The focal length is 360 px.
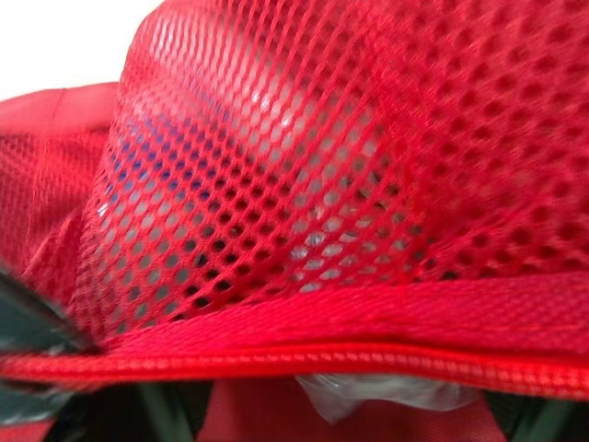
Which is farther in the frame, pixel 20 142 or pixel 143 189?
pixel 20 142

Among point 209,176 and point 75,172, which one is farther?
point 75,172

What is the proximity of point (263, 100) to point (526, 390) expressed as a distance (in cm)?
9.9

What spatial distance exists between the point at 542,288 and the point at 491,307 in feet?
0.04

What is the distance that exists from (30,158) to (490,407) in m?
0.21

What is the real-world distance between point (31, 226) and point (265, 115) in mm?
119

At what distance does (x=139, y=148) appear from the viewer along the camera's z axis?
0.416 ft

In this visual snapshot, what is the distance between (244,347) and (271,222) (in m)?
0.03

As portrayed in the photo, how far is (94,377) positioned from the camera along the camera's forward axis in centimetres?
7.0

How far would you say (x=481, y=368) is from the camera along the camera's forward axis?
71 millimetres

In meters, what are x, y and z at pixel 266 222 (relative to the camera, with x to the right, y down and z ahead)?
(-0.008, 0.000, 0.094)

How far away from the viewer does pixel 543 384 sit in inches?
2.58

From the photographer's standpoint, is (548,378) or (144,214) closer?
(548,378)

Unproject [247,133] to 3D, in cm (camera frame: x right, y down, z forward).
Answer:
(-1.6, -2.8, 11.2)

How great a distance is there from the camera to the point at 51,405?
6.9 cm

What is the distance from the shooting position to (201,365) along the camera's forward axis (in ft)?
0.24

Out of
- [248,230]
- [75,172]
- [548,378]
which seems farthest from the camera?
[75,172]

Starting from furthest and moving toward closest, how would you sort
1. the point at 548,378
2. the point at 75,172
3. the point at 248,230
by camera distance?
the point at 75,172 > the point at 248,230 > the point at 548,378

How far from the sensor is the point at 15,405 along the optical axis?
0.07 metres

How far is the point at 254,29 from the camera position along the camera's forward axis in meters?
0.12

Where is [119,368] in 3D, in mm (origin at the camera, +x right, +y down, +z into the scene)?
(-35, 29, 71)

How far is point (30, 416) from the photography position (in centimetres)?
6.8

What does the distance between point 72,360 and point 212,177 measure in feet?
0.20
